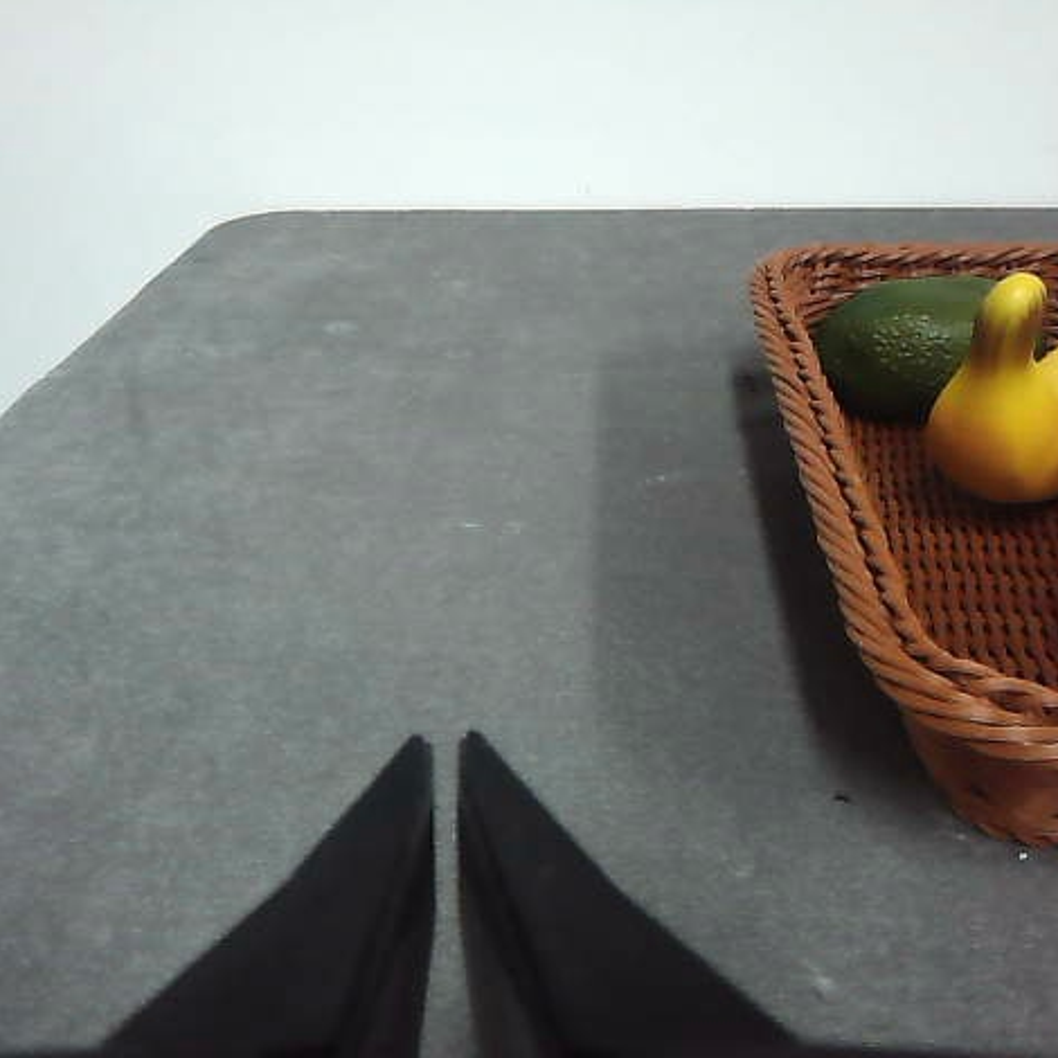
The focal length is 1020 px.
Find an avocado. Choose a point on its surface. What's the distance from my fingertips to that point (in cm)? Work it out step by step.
Where the fingertips would meet: pixel (455, 764), depth: about 12.3 cm
Avocado: pixel (906, 336), depth: about 38.2 cm
Ahead = object depth - fingertip depth = 38.2 - 12.3 = 25.9 cm
Right of the fingertips: about 17.0 cm
Down from the fingertips: about -9.8 cm
Straight-line distance = sqrt(ahead^2 + right^2 + down^2) = sqrt(25.9^2 + 17.0^2 + (-9.8)^2) = 32.5 cm
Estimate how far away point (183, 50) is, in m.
0.690
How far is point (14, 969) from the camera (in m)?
0.234
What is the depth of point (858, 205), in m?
0.697
